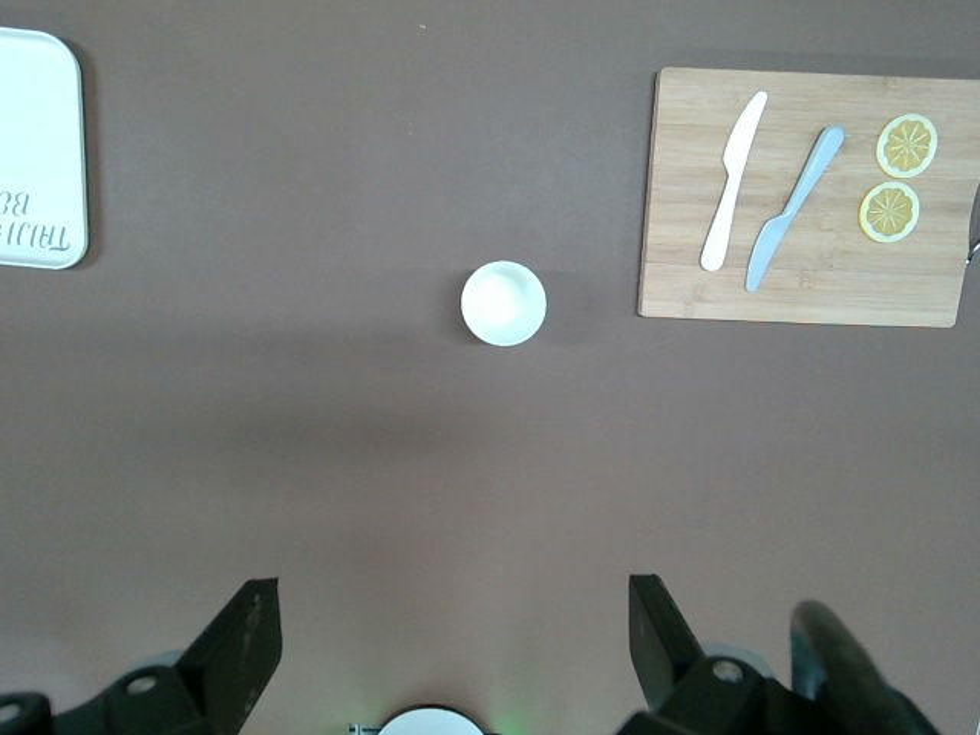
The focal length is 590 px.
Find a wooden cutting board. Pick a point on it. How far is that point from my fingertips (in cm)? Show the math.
Where the fingertips would meet: at (454, 585), depth ≈ 16.4 cm
Wooden cutting board: at (829, 276), depth ≈ 60.2 cm
Ahead = object depth − fingertip depth = 60.2 − 16.4 = 43.8 cm
Right of the fingertips ≈ 35.4 cm
Down from the fingertips ≈ -15.6 cm
Distance = √(ahead² + right² + down²) = √(43.8² + 35.4² + (-15.6)²) = 58.4 cm
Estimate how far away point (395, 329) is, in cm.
61.9
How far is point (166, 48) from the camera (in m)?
0.562
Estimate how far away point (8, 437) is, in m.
0.638
